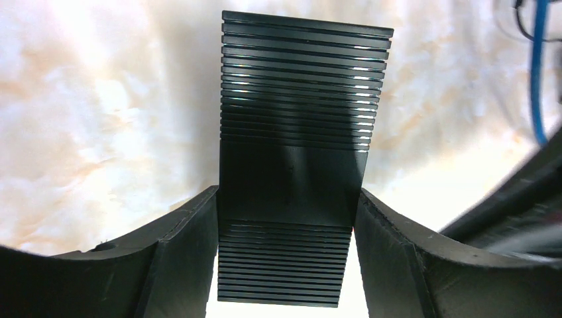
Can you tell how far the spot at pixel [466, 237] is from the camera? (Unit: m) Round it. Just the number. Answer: 0.13
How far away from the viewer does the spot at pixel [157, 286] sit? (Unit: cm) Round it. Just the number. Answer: 7
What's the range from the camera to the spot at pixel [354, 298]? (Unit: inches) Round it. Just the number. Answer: 9
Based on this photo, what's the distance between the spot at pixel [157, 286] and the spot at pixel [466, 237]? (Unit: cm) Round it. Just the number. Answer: 13
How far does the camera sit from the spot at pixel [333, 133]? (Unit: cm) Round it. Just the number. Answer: 12
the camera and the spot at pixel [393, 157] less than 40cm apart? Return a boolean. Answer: True
